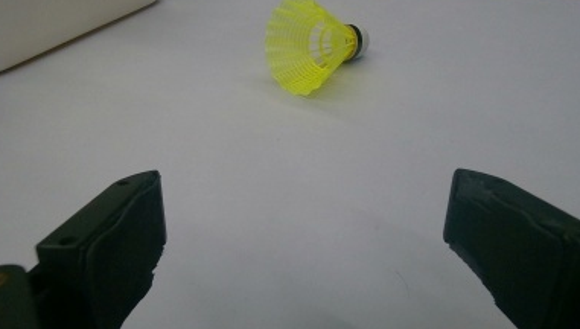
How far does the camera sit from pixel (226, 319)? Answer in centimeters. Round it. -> Roughly 13 centimeters from the viewpoint.
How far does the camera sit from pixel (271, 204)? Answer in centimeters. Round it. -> Roughly 17 centimeters from the viewpoint.
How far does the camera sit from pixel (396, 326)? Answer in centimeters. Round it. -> Roughly 13 centimeters from the viewpoint.
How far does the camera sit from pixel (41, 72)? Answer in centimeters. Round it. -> Roughly 29 centimeters from the viewpoint.
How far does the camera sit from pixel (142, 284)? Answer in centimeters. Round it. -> Roughly 8 centimeters from the viewpoint.
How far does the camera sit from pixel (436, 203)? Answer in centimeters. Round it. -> Roughly 17 centimeters from the viewpoint.
